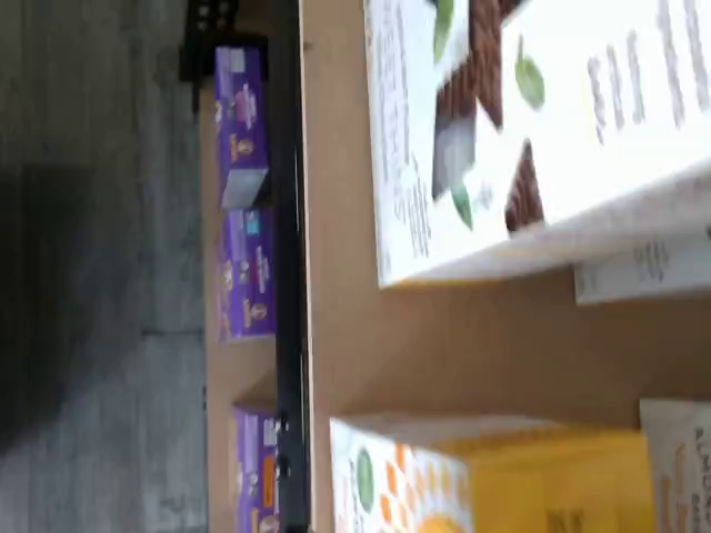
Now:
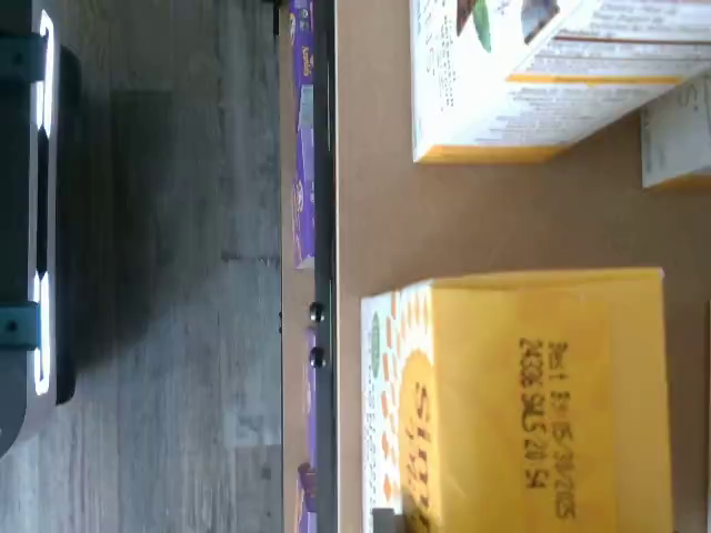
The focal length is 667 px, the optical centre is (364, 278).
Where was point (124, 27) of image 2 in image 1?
[38, 102]
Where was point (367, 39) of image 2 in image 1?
[335, 179]
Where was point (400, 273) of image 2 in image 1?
[372, 390]
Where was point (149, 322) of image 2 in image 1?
[63, 404]
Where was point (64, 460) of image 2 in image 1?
out of view
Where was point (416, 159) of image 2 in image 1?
[382, 286]
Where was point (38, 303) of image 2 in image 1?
out of view
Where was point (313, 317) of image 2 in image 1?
[278, 425]
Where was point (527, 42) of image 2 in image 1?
[511, 233]
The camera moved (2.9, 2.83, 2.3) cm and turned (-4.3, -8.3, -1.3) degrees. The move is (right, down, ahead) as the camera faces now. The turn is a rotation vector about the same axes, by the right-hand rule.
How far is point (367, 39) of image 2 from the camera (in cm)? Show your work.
Same point in image 1: (335, 179)
Lens distortion: small
Corrected for the turn = (335, 179) rotated by (4.3, 8.3, 1.3) degrees = (435, 127)
Shift in y = 127 - 39 = 88 px
Pixels from centre = 127 - 278 = -151 px
Depth = (focal length × move down - pixels from centre × move ahead) / shift = (667 × 2.83 - (-151) × 2.3) / 88 = (1887.61 - (-347.3)) / 88 = 2234.91 / 88 = 25.4 cm
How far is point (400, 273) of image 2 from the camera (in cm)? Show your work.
Same point in image 1: (372, 390)
Lens distortion: small
Corrected for the turn = (372, 390) rotated by (4.3, 8.3, 1.3) degrees = (467, 341)
Shift in y = 341 - 273 = 68 px
Pixels from centre = 341 - 278 = 63 px
Depth = (focal length × move down - pixels from centre × move ahead) / shift = (667 × 2.83 - 63 × 2.3) / 68 = (1887.61 - 144.9) / 68 = 1742.71 / 68 = 25.6 cm
